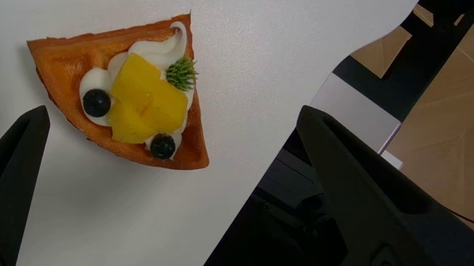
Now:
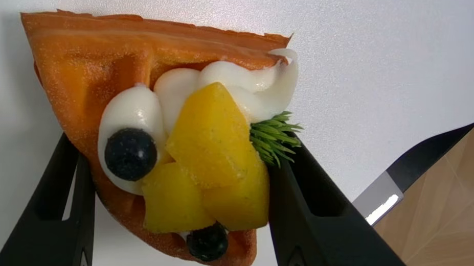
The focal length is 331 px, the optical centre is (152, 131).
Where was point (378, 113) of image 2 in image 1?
[259, 51]
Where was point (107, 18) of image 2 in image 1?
[75, 35]
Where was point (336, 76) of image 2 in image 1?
[220, 36]
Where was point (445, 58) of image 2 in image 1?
[291, 8]
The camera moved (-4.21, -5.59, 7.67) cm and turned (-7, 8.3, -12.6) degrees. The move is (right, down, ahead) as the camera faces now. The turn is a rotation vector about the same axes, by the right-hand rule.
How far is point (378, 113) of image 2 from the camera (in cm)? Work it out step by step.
Match in image 1: (259, 51)
Lens distortion: small
Without the rotation = (259, 51) rotated by (7, -8.3, 12.6) degrees = (230, 31)
Shift in x = 230 - 378 = -148 px
Pixels from centre = 230 - 152 = 78 px
Depth = (focal length × move right - pixels from centre × move ahead) / shift = (331 × (-4.21) - 78 × 7.67) / (-148) = (-1393.51 - 598.26) / (-148) = -1991.77 / (-148) = 13.5 cm
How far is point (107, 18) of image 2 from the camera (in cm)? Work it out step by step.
Match in image 1: (75, 35)
Lens distortion: small
Without the rotation = (75, 35) rotated by (7, -8.3, 12.6) degrees = (48, -37)
Shift in x = 48 - 107 = -59 px
Pixels from centre = 48 - 152 = -104 px
Depth = (focal length × move right - pixels from centre × move ahead) / shift = (331 × (-4.21) - (-104) × 7.67) / (-59) = (-1393.51 - (-797.68)) / (-59) = -595.83 / (-59) = 10.1 cm
